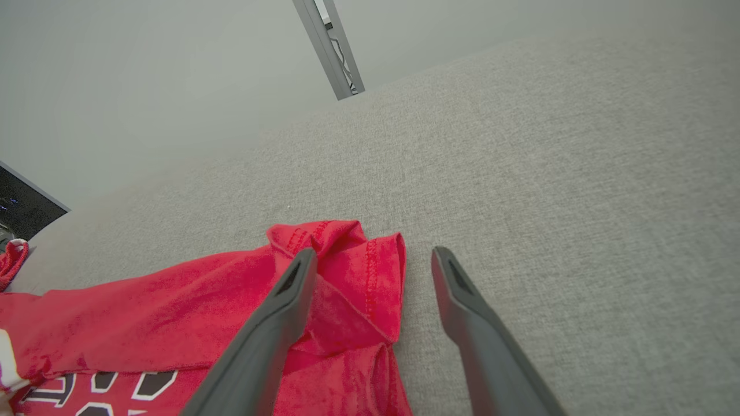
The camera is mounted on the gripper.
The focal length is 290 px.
Q: For this image, determine the depth of the crumpled hem located at [347, 272].
A: 140 millimeters.
Q: Estimate depth: pixel [520, 245].
A: 136 millimeters.
Q: Pixel [359, 299] or pixel [436, 179]: which one is farther away from the camera?
A: Pixel [436, 179].
Q: Find out if pixel [612, 25] is farther than 400 millimeters from the camera
Return a boolean.
A: False
Q: For my depth test, please say which of pixel [464, 65] and pixel [602, 130] is the farther object.
A: Pixel [464, 65].
Q: Tell me how far into the scene pixel [235, 55] sits, measured from the camera.
A: 562 millimeters.
